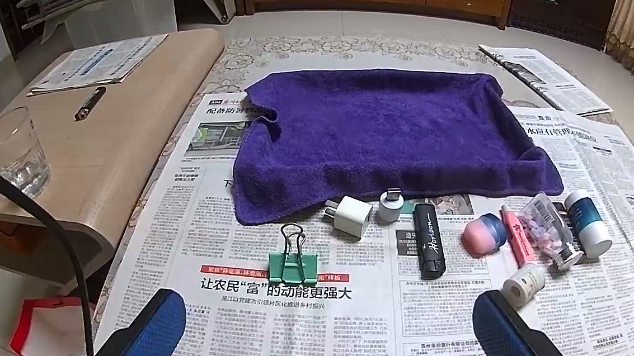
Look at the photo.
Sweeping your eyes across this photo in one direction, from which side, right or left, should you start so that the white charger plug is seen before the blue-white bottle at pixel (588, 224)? left
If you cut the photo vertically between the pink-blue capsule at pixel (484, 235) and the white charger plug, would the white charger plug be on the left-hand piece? yes
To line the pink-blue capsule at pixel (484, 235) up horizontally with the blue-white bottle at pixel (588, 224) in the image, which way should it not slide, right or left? left
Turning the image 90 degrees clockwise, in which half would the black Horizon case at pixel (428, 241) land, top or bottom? bottom
